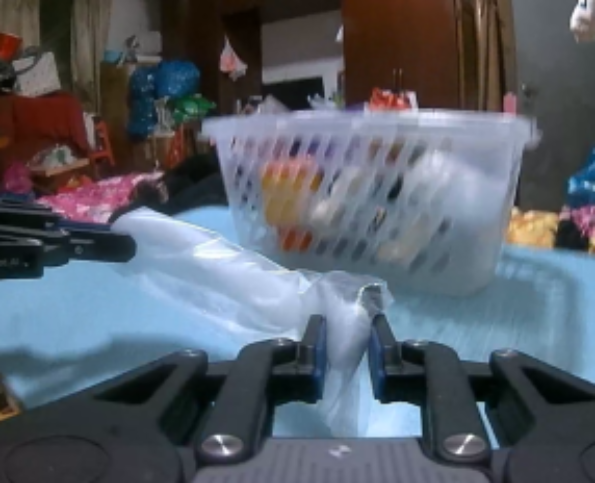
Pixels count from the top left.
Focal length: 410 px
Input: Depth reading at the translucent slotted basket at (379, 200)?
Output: approximately 1.0 feet
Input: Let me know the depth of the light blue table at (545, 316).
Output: approximately 0.8 feet
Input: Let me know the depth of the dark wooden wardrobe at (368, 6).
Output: approximately 7.7 feet
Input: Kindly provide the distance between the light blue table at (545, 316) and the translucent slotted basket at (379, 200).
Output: approximately 0.5 feet
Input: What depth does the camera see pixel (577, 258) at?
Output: approximately 1.1 feet
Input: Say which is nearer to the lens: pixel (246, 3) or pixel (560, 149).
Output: pixel (560, 149)
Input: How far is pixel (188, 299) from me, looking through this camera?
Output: approximately 0.7 feet
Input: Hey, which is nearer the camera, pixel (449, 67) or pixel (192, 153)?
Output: pixel (449, 67)
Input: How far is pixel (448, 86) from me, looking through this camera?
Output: approximately 7.3 feet
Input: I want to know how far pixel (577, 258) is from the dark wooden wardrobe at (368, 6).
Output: approximately 8.3 feet
